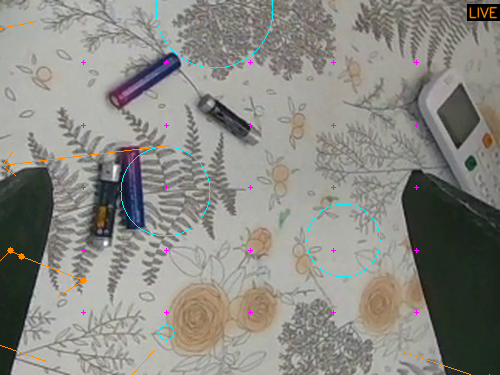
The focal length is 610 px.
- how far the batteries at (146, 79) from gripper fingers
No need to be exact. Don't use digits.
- eighteen centimetres
